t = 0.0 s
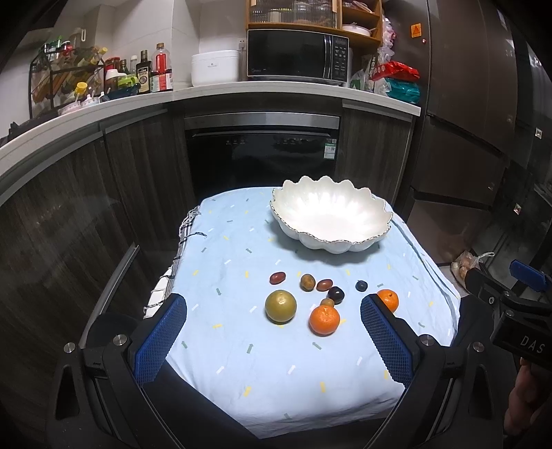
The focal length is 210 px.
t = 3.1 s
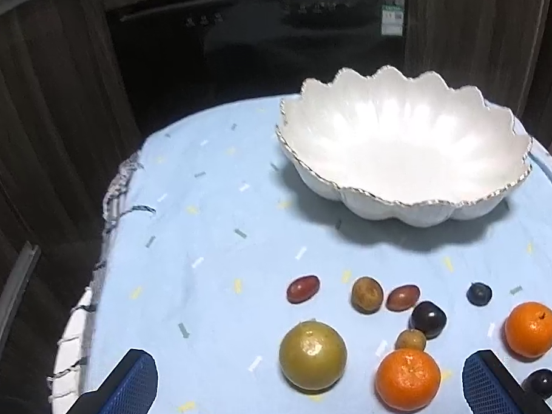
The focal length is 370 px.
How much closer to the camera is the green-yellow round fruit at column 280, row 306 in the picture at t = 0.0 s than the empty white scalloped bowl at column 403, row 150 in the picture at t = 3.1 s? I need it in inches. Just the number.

6.1

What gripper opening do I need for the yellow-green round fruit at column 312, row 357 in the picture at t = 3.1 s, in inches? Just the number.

1.9

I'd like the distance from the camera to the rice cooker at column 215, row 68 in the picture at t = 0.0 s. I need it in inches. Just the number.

28.0

